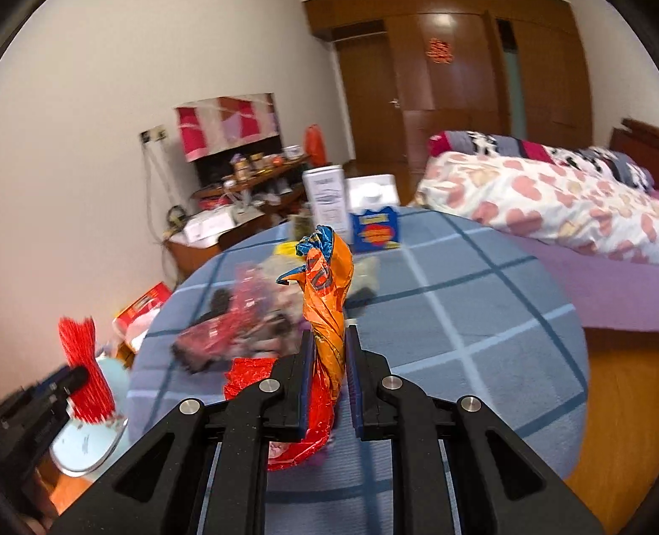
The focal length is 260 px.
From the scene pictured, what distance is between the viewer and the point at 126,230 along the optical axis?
3.586 feet

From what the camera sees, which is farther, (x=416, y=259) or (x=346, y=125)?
(x=346, y=125)

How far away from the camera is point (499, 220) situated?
61.8 centimetres

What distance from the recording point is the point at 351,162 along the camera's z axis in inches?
153.17

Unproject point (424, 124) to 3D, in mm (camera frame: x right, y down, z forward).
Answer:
(1173, -1772, 2723)

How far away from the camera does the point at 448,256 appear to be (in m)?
0.349

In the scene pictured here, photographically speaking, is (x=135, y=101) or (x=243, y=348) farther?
(x=135, y=101)

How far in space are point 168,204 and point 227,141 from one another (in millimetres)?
546

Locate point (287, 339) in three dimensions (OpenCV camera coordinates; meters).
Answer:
(-0.037, 0.063, 0.220)

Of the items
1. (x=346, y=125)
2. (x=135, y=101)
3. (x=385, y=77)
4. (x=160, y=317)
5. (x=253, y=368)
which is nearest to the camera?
(x=253, y=368)

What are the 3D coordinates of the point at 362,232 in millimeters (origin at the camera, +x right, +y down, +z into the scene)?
(50, -54, 394)

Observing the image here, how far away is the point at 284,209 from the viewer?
1.698 metres

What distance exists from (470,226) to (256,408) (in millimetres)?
443

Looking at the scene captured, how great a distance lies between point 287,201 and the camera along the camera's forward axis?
5.465 ft

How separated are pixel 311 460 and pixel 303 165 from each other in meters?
1.965

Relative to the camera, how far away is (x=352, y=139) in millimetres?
3757

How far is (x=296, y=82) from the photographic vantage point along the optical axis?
7.745 feet

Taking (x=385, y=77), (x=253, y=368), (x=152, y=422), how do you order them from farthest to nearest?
(x=385, y=77) → (x=152, y=422) → (x=253, y=368)

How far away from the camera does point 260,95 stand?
1.632 m

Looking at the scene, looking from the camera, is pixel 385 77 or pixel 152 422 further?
pixel 385 77

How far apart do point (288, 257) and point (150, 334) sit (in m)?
0.239

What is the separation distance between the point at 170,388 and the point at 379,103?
4013mm

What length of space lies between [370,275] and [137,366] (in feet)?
1.053
